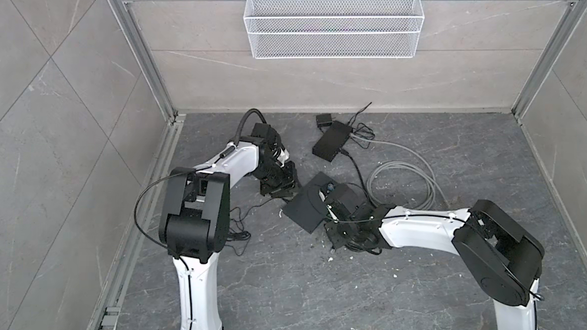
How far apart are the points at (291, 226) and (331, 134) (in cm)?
33.4
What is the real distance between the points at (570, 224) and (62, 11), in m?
1.37
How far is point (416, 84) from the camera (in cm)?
119.5
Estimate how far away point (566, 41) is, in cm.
103.5
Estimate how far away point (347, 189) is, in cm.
75.2
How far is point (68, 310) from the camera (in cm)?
78.4
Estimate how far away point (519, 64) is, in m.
1.13
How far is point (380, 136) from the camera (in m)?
1.17
